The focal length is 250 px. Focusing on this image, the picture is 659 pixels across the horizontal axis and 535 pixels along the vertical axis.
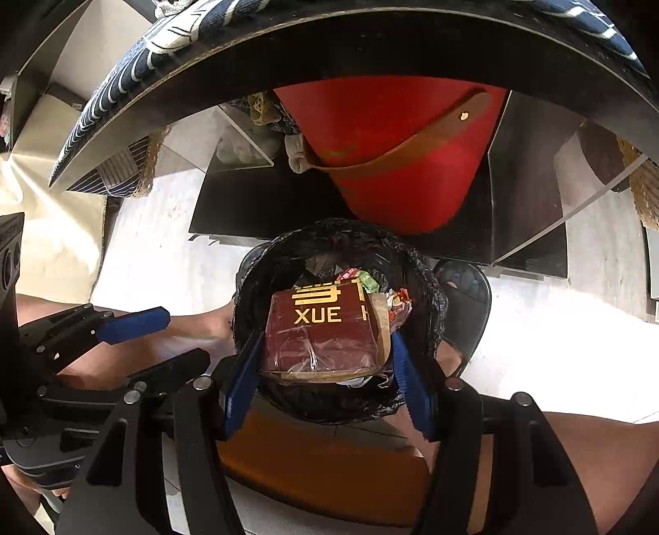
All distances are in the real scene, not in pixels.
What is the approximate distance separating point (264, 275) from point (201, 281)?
1.016 feet

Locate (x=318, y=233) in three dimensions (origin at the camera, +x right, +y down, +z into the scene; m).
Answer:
(-0.010, -0.049, 0.311)

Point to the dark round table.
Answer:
(370, 45)

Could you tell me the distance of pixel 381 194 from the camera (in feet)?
0.840

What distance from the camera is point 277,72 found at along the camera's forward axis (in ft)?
0.201

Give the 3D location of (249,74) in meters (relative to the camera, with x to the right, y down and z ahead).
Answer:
(-0.026, -0.066, 0.062)

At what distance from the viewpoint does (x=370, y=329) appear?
11.0 centimetres

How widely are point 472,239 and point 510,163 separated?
132 millimetres

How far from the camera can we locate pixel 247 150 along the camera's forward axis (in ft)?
1.389

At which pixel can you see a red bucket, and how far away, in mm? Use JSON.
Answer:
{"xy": [395, 164], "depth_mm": 183}

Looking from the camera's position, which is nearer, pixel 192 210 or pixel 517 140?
pixel 517 140

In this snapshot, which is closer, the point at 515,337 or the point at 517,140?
the point at 517,140

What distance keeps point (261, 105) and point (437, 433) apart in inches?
15.83

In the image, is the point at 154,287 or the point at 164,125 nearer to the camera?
the point at 164,125

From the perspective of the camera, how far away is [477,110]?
0.115 metres

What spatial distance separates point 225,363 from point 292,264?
10.82 inches

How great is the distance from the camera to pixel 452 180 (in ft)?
0.719

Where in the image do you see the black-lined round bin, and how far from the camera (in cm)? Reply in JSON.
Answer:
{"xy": [251, 283], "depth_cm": 32.7}

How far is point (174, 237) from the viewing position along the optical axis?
61.6 cm

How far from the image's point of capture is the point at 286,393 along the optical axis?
0.316 metres
